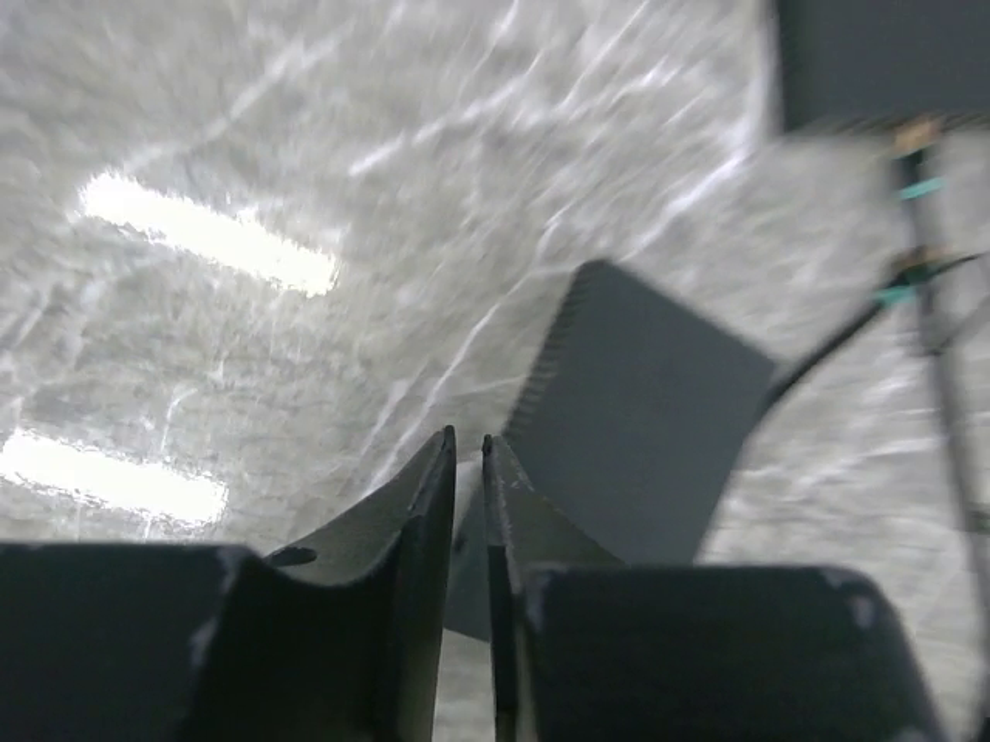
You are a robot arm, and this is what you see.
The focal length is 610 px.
How far must the end effector move forward until its tips are level with the black switch at (882, 61) in centimetres?
roughly 20.6 centimeters
Is the black switch at (882, 61) leftward or rightward of the gripper?
right
